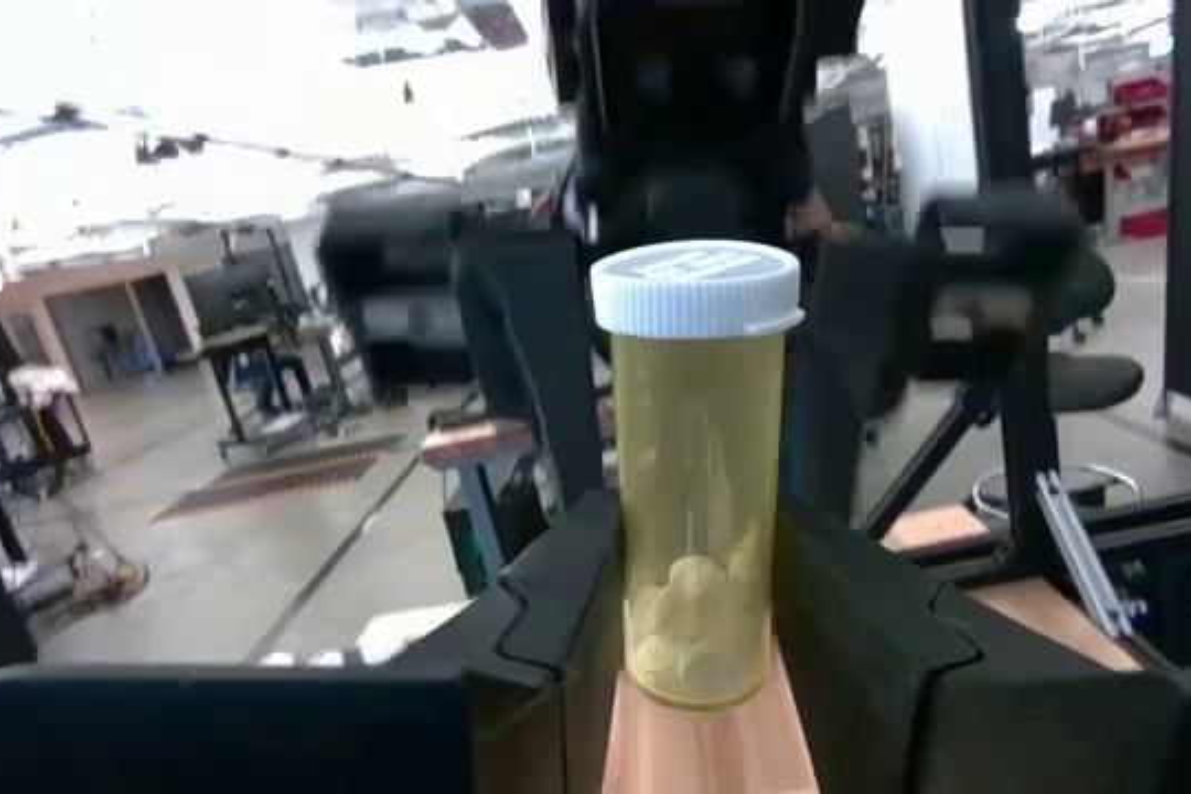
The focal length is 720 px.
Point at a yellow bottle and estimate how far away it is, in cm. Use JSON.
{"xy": [698, 312], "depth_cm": 8.7}
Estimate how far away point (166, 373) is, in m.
5.462
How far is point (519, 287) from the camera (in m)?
0.169
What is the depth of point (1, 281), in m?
4.792
